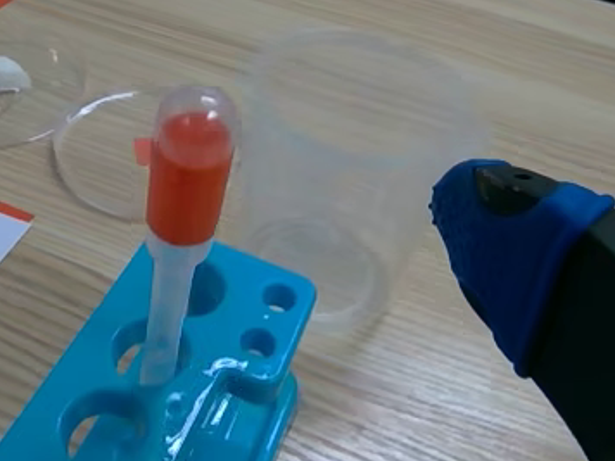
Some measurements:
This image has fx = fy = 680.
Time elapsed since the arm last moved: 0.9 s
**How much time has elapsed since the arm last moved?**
The time elapsed since the arm last moved is 0.9 s.

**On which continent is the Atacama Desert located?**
South America

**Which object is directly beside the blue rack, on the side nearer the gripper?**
A clear, empty cup

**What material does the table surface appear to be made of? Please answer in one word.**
Wood

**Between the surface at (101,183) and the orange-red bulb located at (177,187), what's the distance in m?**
approx 0.213 m

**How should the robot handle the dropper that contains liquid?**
It should grip the dropper gently, without squeezing the bulb, so that no liquid is expelled.

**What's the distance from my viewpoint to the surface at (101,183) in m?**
Roughly 0.299 m from the viewpoint.

